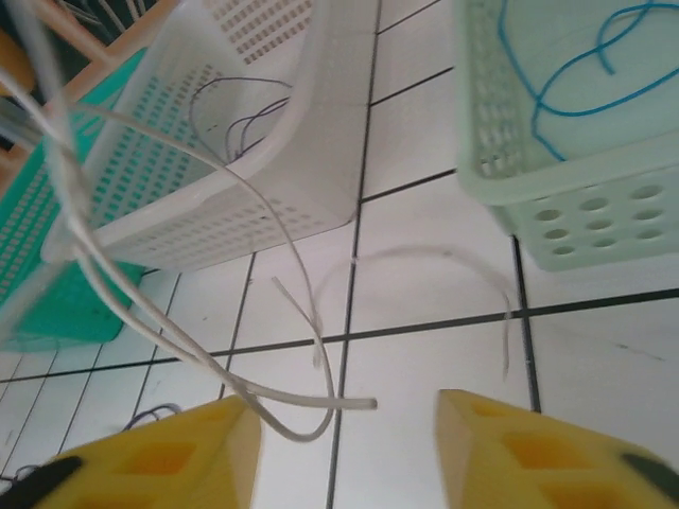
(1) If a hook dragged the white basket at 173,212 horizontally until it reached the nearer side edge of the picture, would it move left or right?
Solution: Left.
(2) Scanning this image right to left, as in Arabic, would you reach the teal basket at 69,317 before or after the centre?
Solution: After.
